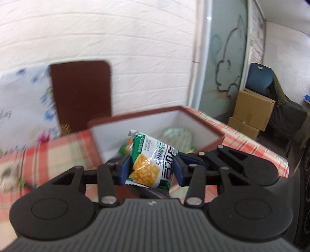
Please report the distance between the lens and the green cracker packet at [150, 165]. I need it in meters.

About 0.126 meters.

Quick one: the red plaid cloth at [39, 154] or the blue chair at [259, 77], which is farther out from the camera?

The blue chair.

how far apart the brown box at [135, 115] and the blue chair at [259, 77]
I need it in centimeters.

About 145.5 centimeters.

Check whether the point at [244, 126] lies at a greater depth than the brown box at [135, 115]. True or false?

True.

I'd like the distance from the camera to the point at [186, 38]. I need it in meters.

About 0.619 meters.

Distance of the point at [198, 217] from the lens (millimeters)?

About 49 millimeters.

